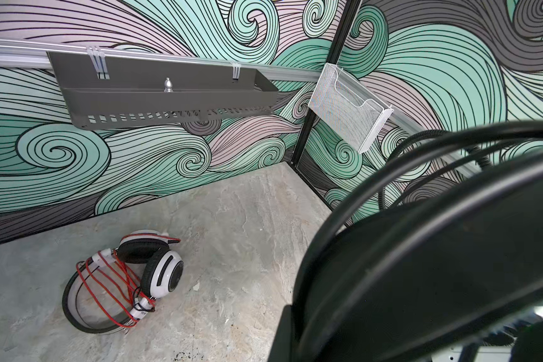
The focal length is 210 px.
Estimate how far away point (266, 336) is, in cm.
52.5
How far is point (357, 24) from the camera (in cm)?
69.7
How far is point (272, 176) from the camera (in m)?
0.922
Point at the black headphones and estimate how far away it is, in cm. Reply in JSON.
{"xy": [143, 247], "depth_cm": 48.7}
